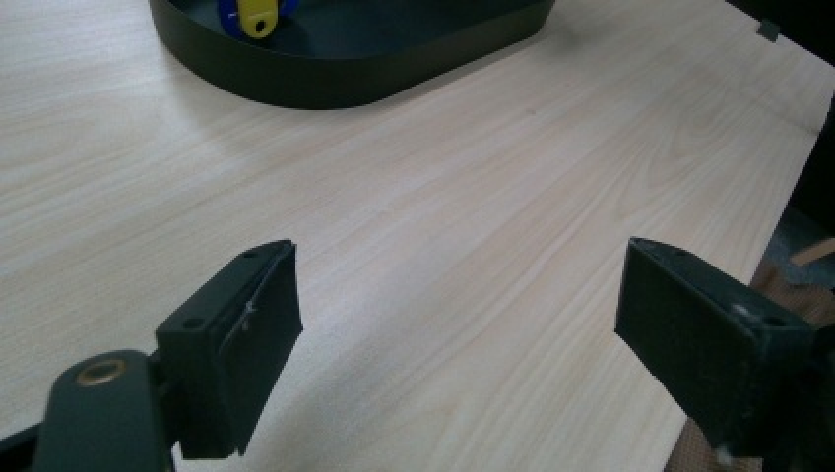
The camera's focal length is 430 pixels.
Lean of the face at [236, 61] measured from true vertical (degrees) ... 1
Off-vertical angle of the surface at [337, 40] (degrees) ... 89
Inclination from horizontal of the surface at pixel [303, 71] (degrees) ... 89
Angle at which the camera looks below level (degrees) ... 53
